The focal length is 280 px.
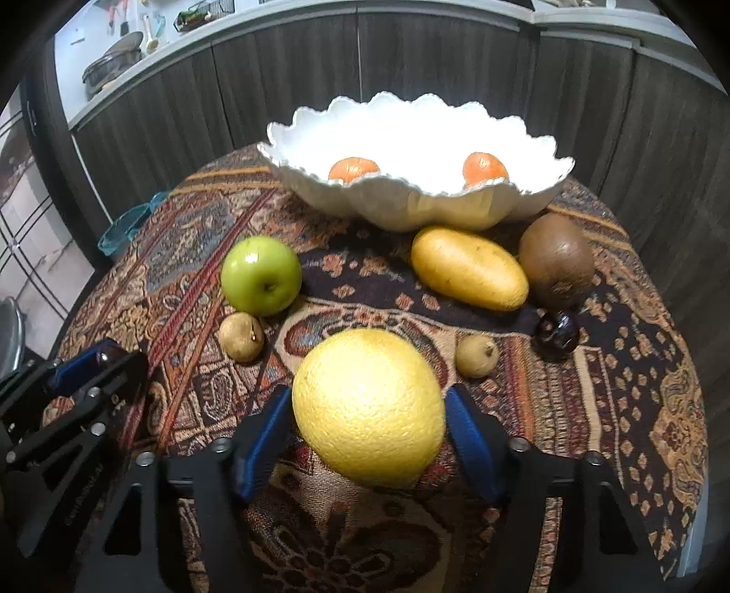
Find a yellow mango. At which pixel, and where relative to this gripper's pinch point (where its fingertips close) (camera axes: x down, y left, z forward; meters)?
(470, 267), offset (-0.062, -0.054, 0.017)

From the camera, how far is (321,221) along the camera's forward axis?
0.737 feet

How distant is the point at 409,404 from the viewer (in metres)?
0.084

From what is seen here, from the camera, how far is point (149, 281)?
0.189m

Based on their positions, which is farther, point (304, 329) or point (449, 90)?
point (449, 90)

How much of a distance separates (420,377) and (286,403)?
5.1 centimetres

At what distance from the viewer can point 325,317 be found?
16.4 cm

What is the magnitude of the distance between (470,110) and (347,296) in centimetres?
30.6

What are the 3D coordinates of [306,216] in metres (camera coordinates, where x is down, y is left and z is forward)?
(-0.083, 0.054, 0.230)

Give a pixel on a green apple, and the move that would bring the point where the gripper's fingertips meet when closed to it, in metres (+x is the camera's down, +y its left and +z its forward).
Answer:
(261, 274), offset (-0.057, 0.058, 0.011)

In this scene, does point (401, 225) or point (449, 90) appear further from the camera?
point (449, 90)

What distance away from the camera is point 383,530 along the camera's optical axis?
0.309 ft

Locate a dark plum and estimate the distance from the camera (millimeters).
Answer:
(556, 335), 130 millimeters

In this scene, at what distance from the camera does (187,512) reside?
91 millimetres

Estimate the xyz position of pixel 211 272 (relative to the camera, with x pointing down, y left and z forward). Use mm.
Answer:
(-32, 122, 191)

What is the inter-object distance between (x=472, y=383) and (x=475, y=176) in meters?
0.187

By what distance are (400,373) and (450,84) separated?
0.760 meters

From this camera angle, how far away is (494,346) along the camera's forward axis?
128 millimetres

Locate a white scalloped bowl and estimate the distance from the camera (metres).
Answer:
(410, 205), 0.149 metres

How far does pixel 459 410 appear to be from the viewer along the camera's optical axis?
3.68 inches

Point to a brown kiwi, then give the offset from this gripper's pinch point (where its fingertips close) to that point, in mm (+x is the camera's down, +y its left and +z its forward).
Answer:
(556,260), offset (-66, -104, 3)

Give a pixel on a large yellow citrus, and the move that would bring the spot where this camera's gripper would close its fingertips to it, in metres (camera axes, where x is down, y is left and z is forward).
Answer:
(368, 408), offset (-0.008, 0.001, -0.048)
